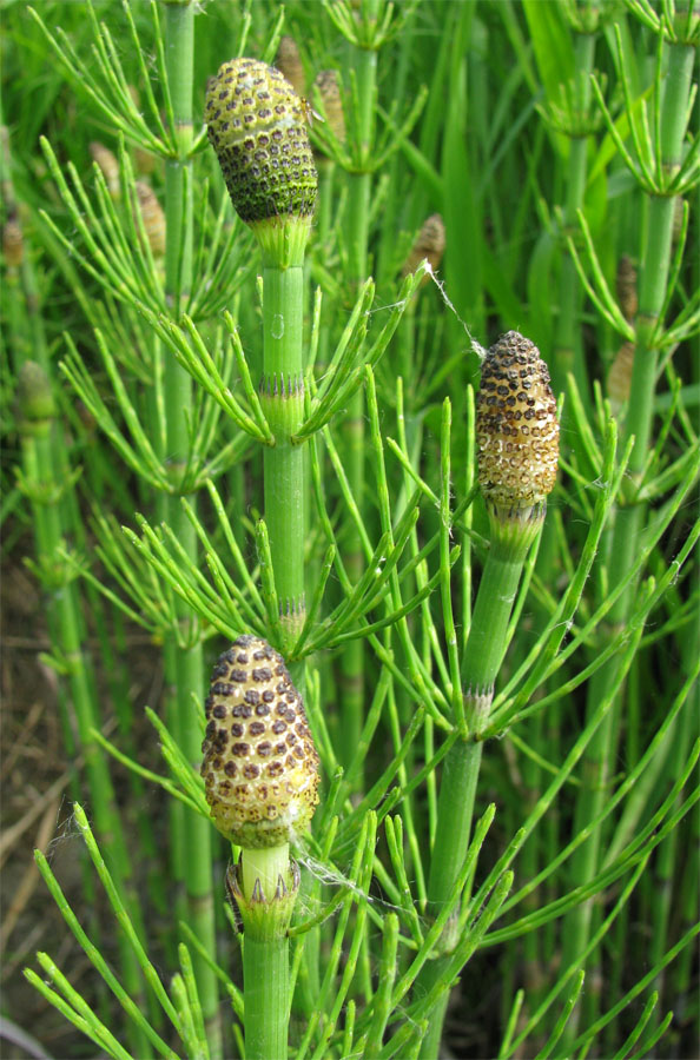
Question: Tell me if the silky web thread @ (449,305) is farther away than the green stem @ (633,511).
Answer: no

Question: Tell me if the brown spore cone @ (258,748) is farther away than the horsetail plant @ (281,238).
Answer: no

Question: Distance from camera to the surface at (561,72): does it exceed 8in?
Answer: yes

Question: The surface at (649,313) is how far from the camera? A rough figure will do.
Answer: Close to 26cm.

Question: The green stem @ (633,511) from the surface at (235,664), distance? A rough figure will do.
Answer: Estimated: 13cm.

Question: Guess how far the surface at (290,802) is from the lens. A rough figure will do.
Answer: About 16cm from the camera.

